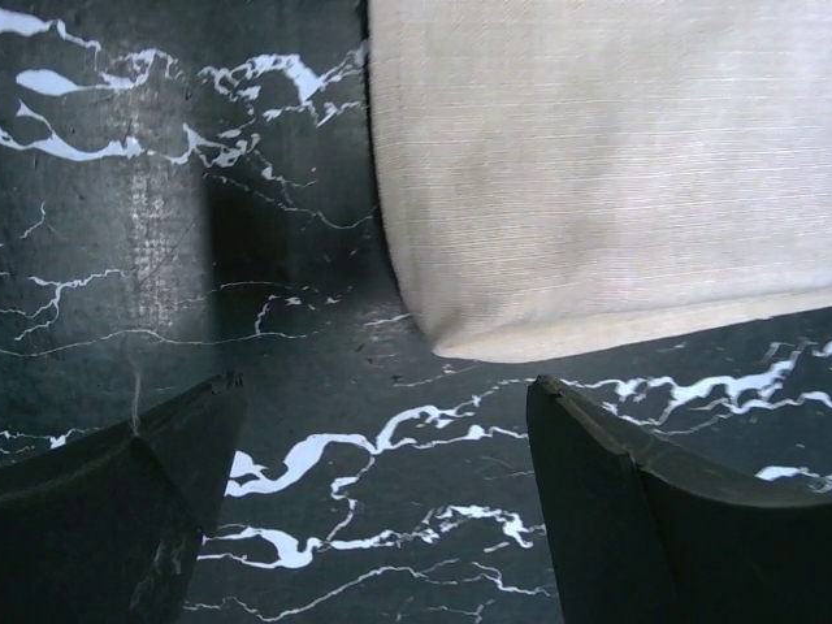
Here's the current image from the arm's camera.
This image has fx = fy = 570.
> Robot self-check: advance 0.19 metres in gripper direction; still short of the plain tan woven cloth @ (667, 165)?
No
> Do you need to move left to be aligned with the plain tan woven cloth @ (667, 165)?
No
